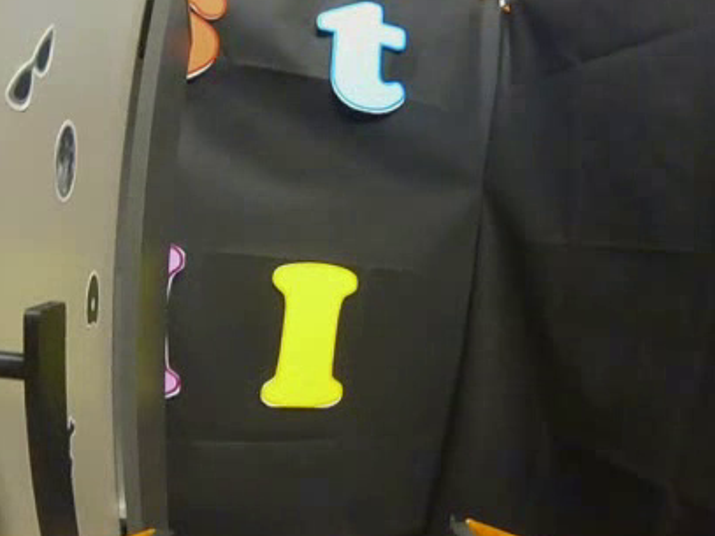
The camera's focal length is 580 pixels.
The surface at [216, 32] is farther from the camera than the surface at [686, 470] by 28.4 centimetres.
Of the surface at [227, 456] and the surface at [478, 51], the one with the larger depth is the surface at [478, 51].
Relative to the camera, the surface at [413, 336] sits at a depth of 103.7 centimetres.
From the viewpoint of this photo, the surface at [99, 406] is 36.2 centimetres away.
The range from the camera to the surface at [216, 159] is 88.4 centimetres.
